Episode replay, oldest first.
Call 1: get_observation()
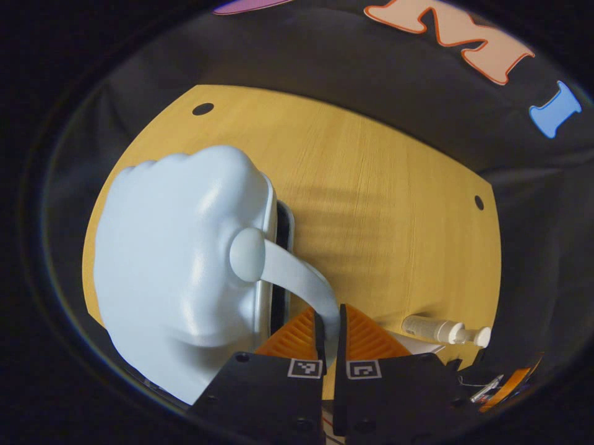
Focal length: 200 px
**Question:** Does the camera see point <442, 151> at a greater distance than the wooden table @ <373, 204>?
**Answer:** Yes.

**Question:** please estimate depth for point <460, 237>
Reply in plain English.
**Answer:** About 42.4 centimeters.

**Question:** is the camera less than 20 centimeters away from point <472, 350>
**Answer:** No.

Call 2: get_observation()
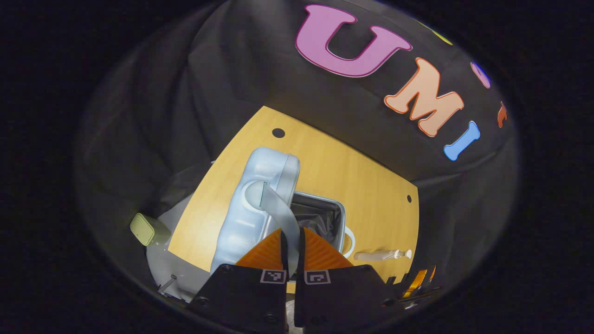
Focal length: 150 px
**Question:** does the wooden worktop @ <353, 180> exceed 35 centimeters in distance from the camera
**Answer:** Yes.

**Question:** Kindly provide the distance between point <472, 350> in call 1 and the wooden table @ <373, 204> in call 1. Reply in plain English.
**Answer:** About 67.6 centimeters apart.

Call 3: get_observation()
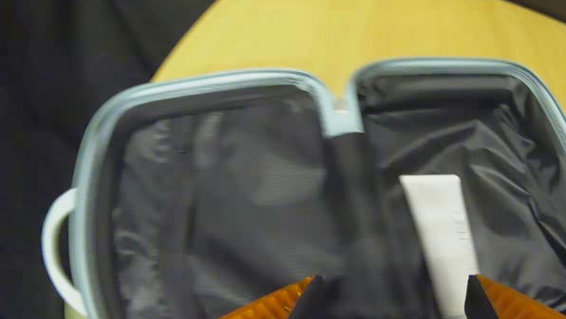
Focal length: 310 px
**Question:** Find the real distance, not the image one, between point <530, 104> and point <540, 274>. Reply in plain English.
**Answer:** Roughly 21.3 centimeters in a straight line.

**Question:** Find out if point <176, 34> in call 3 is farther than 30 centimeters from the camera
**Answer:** Yes.

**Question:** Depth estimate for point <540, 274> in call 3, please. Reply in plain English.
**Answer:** Close to 18.3 centimeters.

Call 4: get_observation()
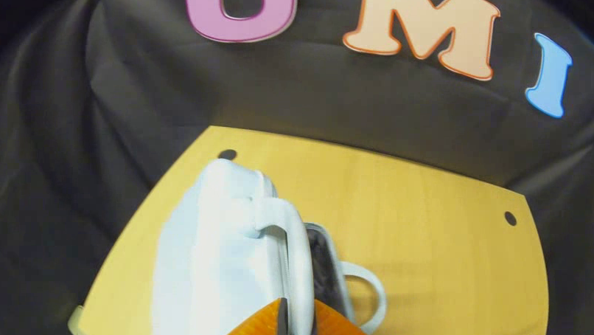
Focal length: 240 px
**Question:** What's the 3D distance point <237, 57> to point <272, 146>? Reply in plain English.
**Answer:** My estimate is 31.4 centimeters.

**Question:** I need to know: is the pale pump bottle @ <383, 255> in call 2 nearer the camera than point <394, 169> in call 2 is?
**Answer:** Yes.

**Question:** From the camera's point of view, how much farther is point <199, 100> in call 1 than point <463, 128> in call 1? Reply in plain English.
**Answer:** Around 8.7 centimeters, I think.

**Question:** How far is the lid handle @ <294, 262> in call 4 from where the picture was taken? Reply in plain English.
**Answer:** I'd say 13.1 centimeters.

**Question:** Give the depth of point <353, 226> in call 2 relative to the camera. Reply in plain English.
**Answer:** About 48.3 centimeters.

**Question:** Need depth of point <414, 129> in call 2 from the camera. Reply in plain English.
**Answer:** About 41.4 centimeters from the camera.

